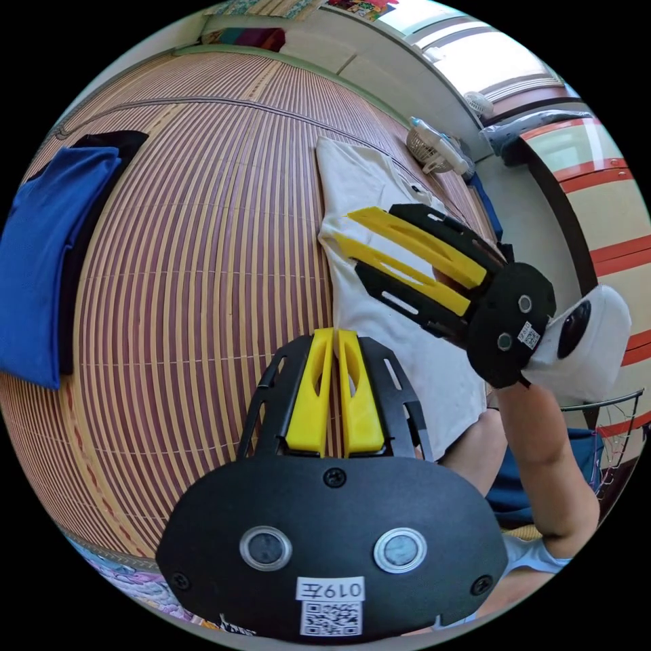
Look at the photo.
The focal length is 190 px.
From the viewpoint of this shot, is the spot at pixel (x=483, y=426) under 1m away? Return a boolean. True
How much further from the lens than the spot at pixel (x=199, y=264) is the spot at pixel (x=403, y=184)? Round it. Approx. 0.24m
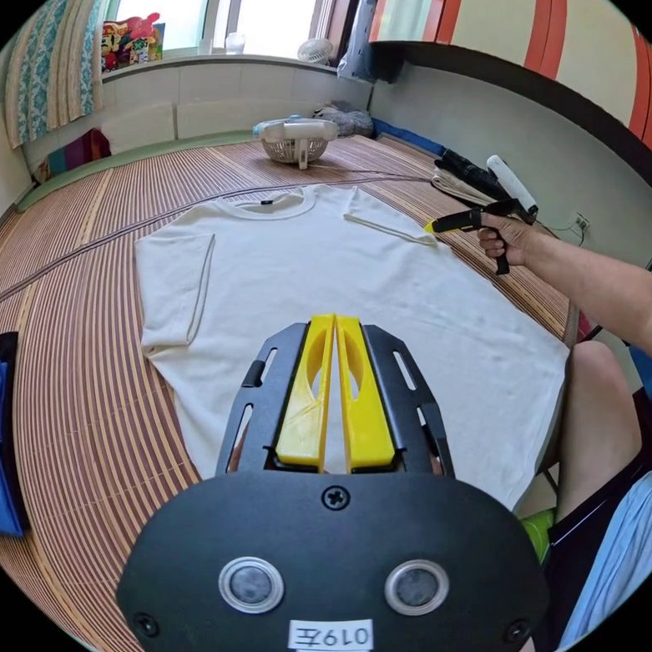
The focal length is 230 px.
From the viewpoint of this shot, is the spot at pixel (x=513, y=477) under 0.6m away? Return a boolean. True
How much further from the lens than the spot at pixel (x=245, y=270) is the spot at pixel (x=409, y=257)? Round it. Approx. 0.12m
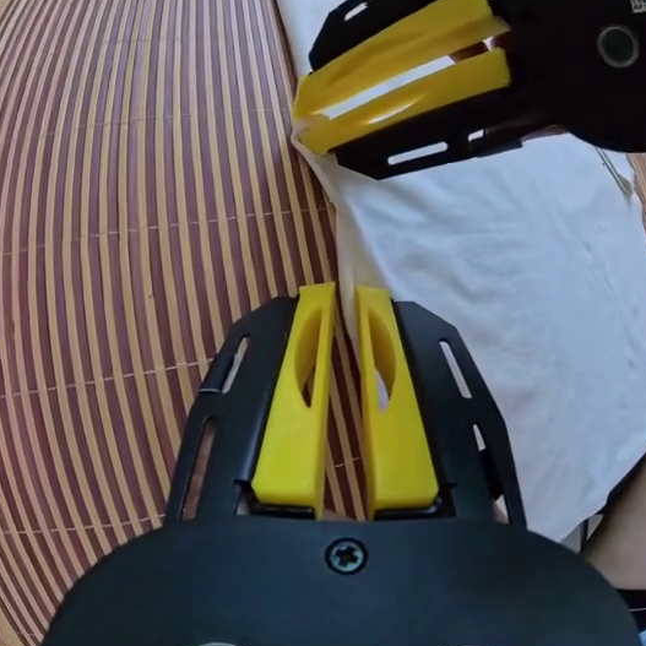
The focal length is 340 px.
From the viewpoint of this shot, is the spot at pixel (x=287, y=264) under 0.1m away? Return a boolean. False
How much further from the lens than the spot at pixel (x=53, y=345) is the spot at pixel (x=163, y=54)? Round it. Approx. 0.04m
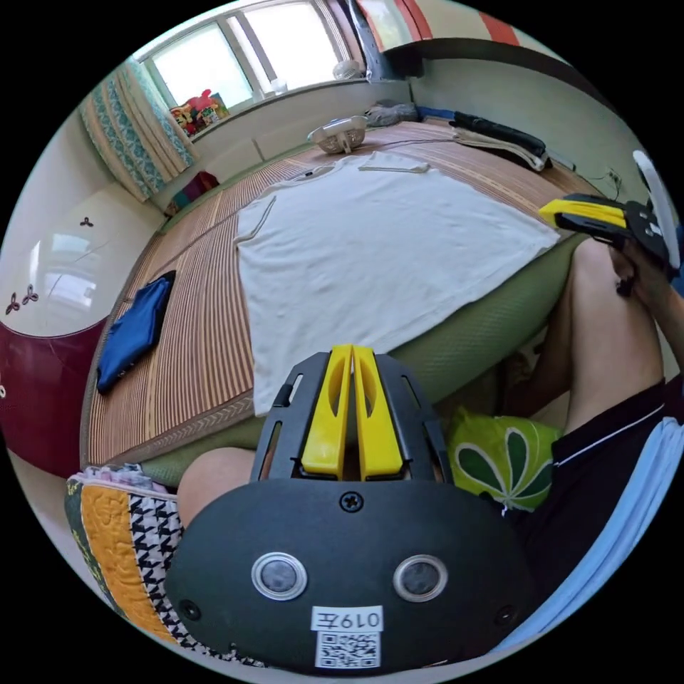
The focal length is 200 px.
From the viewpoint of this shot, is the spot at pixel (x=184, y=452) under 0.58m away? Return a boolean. True
